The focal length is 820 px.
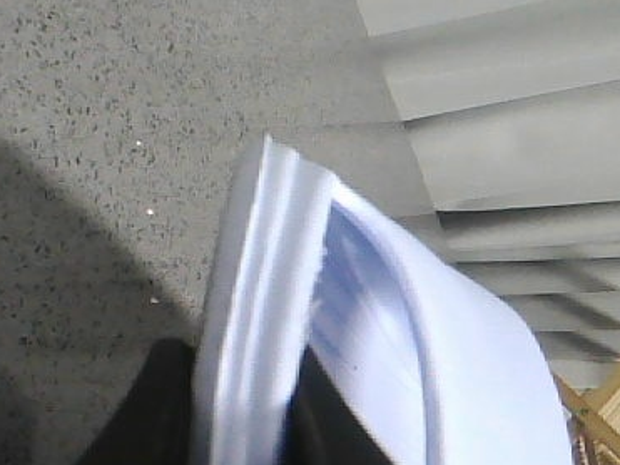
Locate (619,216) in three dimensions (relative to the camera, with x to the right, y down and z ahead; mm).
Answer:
(360, -21, 1012)

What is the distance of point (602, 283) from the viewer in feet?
3.833

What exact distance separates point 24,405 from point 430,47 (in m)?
0.573

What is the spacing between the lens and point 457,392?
0.153m

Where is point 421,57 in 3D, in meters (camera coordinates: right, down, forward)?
(0.102, -0.159, 0.752)

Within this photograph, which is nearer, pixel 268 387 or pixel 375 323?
pixel 268 387

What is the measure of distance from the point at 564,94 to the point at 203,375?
786mm

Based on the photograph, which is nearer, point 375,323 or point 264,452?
point 264,452

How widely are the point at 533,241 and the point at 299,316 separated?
40.24 inches

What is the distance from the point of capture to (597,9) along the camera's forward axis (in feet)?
2.310

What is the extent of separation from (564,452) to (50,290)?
155 millimetres

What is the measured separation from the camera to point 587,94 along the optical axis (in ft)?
2.681

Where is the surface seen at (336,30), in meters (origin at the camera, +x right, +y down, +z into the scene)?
(0.020, -0.149, 0.605)

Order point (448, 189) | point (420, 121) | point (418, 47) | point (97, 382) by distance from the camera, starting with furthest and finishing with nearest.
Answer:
point (448, 189), point (420, 121), point (418, 47), point (97, 382)

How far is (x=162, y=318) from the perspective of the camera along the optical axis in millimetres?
325

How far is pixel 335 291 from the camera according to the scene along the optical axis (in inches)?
6.43

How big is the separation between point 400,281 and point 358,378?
0.024 m

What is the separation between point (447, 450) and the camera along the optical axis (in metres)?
0.146

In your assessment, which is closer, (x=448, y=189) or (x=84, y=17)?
(x=84, y=17)

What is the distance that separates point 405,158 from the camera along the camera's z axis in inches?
31.80

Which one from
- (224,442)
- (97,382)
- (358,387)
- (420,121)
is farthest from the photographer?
(420,121)

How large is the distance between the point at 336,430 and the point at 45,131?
0.194 m

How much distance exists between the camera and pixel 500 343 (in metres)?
0.174
